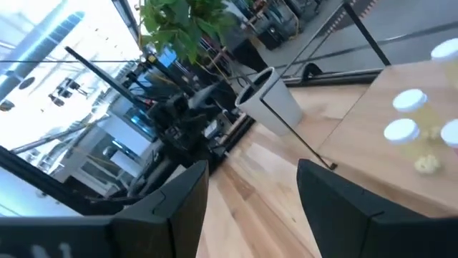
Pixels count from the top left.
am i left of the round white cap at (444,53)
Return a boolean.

true

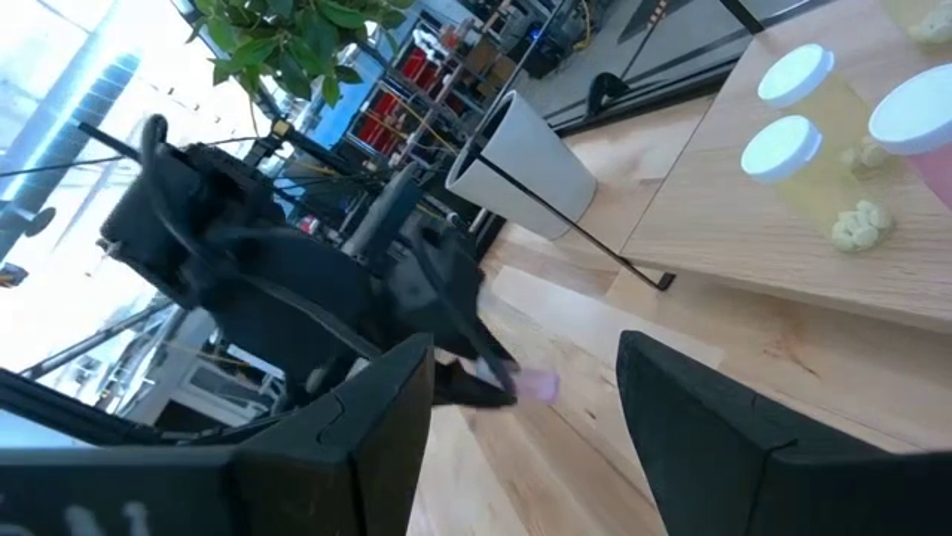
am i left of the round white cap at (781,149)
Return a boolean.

true

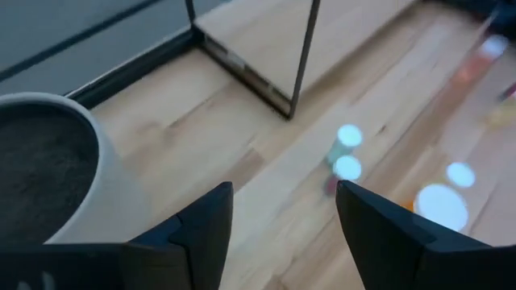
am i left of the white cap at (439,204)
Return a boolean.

true

